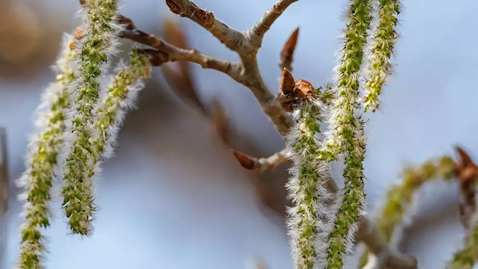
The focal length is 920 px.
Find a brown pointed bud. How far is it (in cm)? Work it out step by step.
Pixel: (467, 176)
Opposite edges: (463, 148), (471, 208)
Apparent size = √((471 - 463)² + (208 - 148)²) = 61 px
Physical size ≈ 1.6 cm
Depth = focal length × physical size / apparent size = 920 × 1.6 / 61 = 24.1 cm
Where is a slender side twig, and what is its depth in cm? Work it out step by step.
Pixel: (184, 53)
Opposite edges: (122, 32), (240, 73)
Apparent size = √((240 - 122)² + (73 - 32)²) = 125 px
Physical size ≈ 3.0 cm
Depth = focal length × physical size / apparent size = 920 × 3.0 / 125 = 22.1 cm
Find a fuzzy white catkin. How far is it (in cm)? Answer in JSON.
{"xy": [88, 100], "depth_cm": 18.1}
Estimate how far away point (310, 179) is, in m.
0.18
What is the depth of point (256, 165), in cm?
22.9
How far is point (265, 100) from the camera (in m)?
0.21
